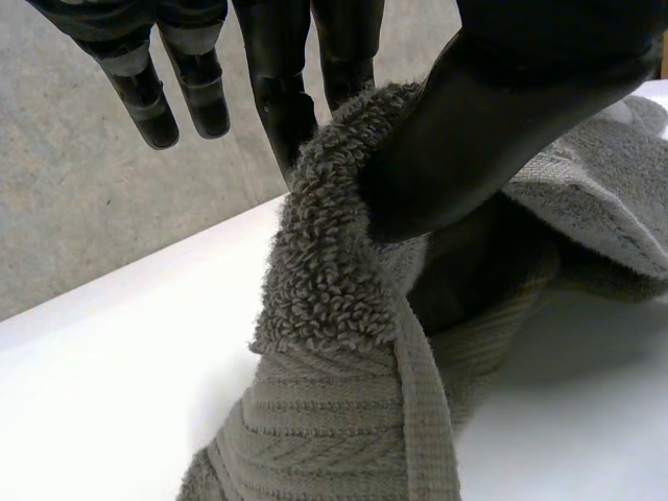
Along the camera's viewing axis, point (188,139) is 647mm out.
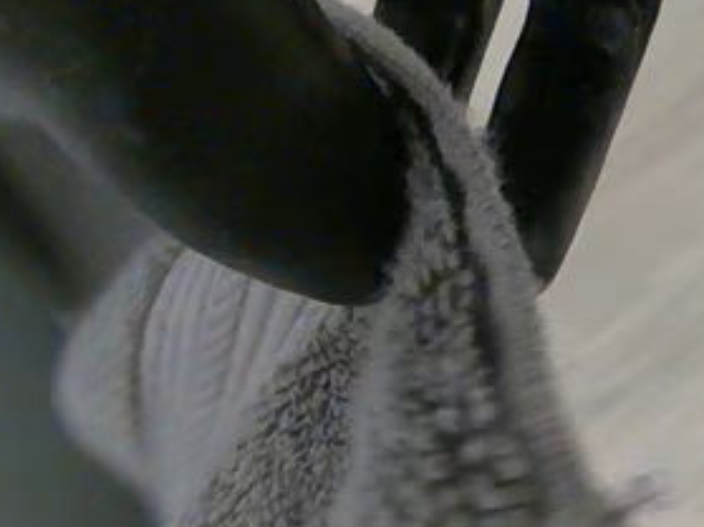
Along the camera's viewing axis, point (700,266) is 567mm out.
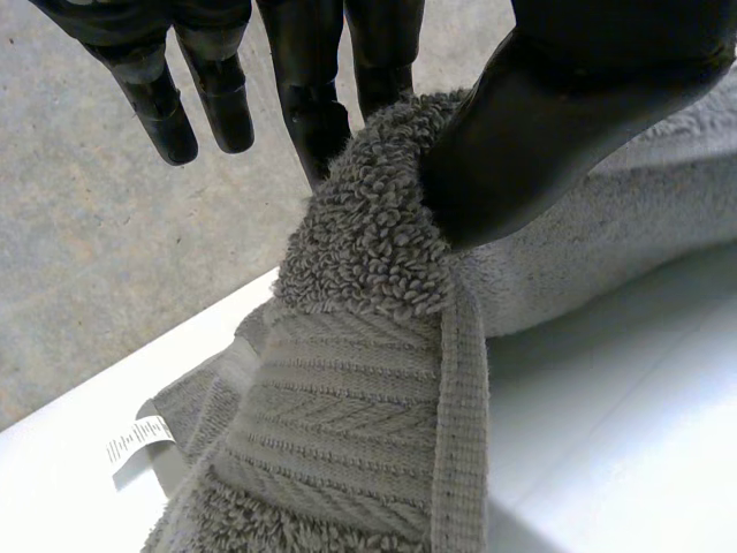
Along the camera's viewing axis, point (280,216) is 664mm out.
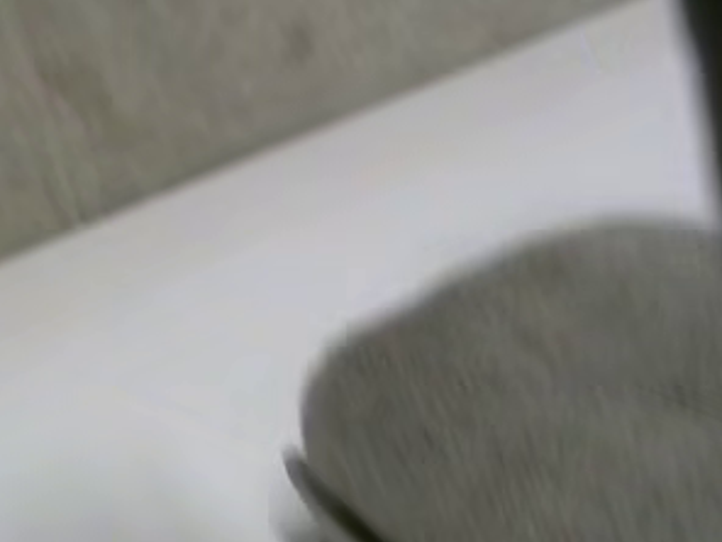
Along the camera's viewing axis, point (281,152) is 729mm out.
